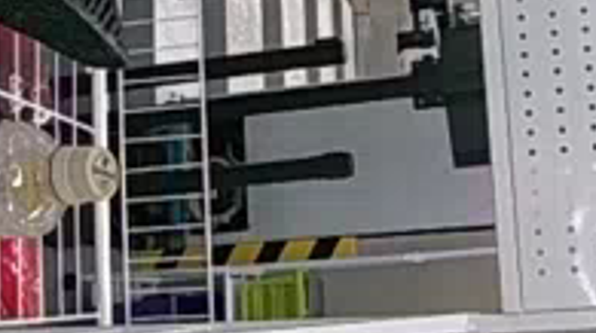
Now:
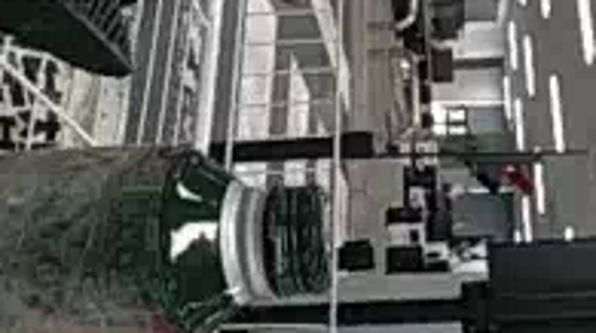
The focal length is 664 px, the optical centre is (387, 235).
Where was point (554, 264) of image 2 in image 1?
hidden
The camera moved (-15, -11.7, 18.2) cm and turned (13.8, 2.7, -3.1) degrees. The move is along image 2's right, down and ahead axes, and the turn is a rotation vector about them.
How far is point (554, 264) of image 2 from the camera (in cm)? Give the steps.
Same point in image 1: hidden, so can't triangulate
Depth ≈ 139.8 cm
